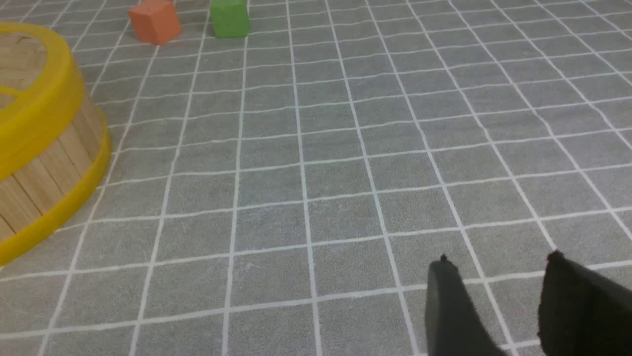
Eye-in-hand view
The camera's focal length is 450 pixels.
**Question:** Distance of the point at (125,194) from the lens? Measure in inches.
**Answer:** Along the camera's viewing axis, the point at (125,194) is 12.8 in out.

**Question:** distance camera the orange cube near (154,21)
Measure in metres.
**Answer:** The distance between the lens and the orange cube near (154,21) is 0.484 m.

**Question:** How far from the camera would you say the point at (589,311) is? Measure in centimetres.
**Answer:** The point at (589,311) appears at a camera distance of 9.7 cm.

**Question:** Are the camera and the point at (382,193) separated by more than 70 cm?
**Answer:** No

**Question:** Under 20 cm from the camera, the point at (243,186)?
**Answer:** No

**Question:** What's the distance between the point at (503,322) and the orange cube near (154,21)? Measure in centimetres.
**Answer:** Straight-line distance, the point at (503,322) to the orange cube near (154,21): 44.8 cm.

